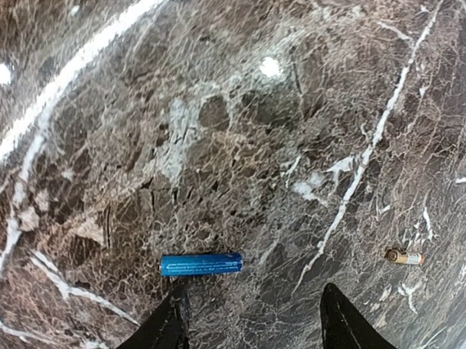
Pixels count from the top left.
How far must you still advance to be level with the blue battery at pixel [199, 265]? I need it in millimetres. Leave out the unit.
32

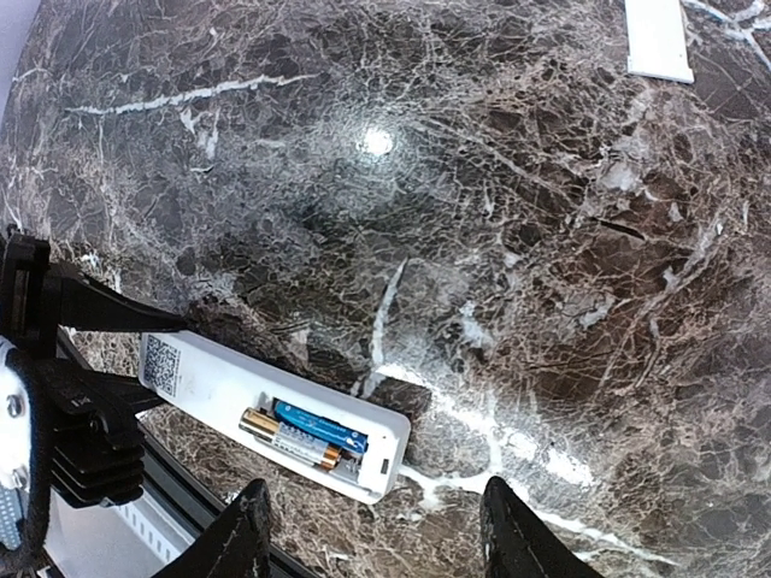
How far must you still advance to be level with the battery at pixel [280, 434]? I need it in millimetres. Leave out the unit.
55

